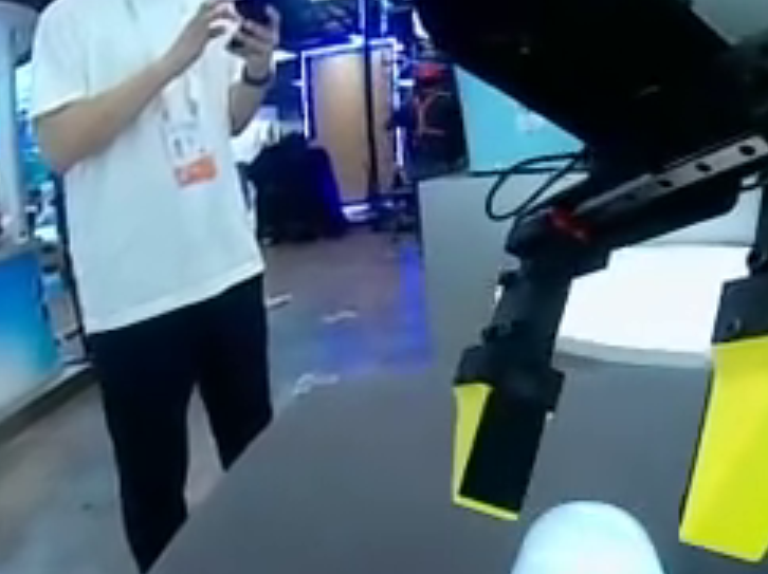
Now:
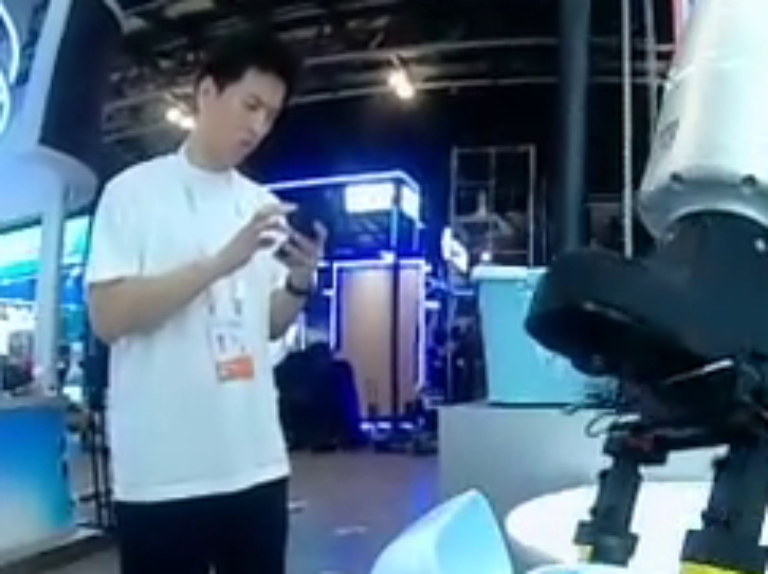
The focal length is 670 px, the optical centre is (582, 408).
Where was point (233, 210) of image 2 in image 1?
[177, 10]
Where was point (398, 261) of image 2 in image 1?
[368, 43]
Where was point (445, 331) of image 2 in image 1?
[422, 107]
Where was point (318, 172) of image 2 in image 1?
out of view
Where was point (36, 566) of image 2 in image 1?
[29, 416]
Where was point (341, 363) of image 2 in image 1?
[316, 151]
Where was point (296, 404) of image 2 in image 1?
[273, 198]
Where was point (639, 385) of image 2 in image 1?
moved
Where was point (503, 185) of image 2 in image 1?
out of view
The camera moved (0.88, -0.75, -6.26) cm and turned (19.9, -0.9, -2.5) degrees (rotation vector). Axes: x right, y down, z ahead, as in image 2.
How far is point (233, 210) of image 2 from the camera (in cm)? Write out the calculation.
Match in image 1: (177, 10)
Lens distortion: too large to triangulate
Estimated depth ≈ 105.6 cm
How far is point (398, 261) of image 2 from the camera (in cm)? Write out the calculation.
Match in image 1: (368, 43)
Lens distortion: too large to triangulate
Estimated depth ≈ 556.0 cm
